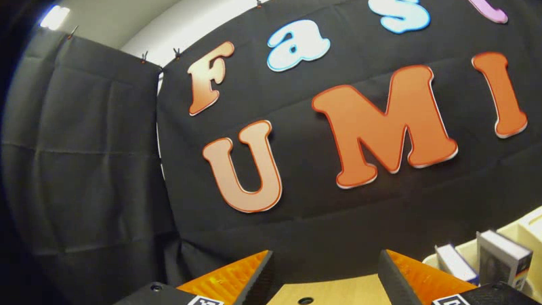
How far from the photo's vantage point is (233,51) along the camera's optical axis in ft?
2.818

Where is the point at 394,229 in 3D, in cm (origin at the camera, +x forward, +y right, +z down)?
(57.5, 38.5, 28.8)

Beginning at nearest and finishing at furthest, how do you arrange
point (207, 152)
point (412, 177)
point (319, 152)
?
point (412, 177) → point (319, 152) → point (207, 152)

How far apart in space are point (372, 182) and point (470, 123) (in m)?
0.378

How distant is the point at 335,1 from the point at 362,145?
67.2 cm

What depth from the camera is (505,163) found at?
0.371m

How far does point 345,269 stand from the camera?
659mm

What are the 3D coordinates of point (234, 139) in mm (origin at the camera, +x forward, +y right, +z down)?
(830, -142, -57)

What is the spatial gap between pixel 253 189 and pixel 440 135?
0.663 m

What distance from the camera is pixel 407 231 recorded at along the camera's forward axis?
0.554 m

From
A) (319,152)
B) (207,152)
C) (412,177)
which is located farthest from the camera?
(207,152)

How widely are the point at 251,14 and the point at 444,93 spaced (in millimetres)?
892

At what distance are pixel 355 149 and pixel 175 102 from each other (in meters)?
0.938

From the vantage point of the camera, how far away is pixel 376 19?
1.802 feet

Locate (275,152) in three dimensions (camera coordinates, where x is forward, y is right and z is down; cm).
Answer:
(73.1, 1.4, 0.1)

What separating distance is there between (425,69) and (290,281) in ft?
3.378

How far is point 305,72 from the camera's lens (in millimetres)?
687

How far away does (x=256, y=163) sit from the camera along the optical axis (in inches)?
30.62

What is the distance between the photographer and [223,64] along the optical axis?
0.880m

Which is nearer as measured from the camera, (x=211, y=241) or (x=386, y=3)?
(x=386, y=3)

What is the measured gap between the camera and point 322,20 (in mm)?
667

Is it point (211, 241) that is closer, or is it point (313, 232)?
point (313, 232)
